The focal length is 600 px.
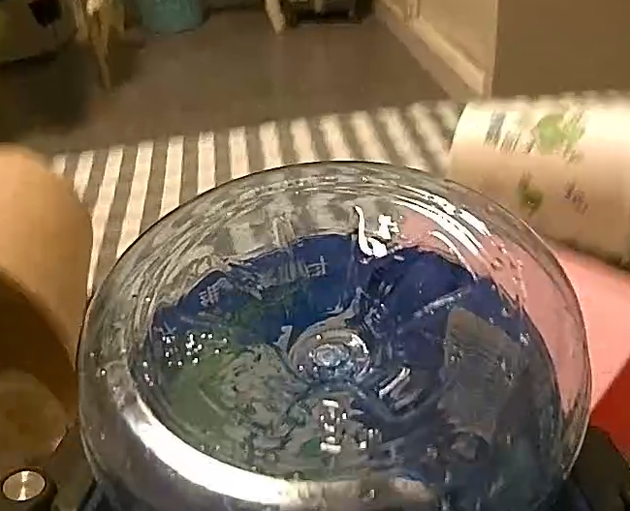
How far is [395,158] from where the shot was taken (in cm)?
32.2

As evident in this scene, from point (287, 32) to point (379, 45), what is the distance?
15.49 inches

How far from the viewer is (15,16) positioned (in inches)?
77.16

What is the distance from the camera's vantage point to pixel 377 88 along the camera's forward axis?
5.538 ft

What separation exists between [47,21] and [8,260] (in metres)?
2.262

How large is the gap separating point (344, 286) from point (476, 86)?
1.414 meters

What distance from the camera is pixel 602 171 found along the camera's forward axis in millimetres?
208

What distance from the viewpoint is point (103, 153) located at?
1.146 feet

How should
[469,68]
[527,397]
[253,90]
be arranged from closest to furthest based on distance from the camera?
[527,397], [469,68], [253,90]

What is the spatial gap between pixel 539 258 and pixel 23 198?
6.53 inches

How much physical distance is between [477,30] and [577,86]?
0.279m

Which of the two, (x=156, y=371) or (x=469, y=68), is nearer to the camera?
(x=156, y=371)

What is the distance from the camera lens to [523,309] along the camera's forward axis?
0.272ft

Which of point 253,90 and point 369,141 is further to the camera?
point 253,90

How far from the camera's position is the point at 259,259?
3.56 inches

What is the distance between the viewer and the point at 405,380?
0.076m

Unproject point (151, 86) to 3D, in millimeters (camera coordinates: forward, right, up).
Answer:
(1844, -537, 545)

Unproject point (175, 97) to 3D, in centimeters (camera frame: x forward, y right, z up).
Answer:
(175.3, -43.0, 48.1)

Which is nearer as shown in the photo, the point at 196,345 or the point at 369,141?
the point at 196,345

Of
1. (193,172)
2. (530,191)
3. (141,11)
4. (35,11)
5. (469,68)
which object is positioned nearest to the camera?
(530,191)

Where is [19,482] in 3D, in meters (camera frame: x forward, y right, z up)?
(0.077, -0.044, -0.034)

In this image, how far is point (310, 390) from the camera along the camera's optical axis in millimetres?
76

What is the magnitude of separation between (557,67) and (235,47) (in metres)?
1.257
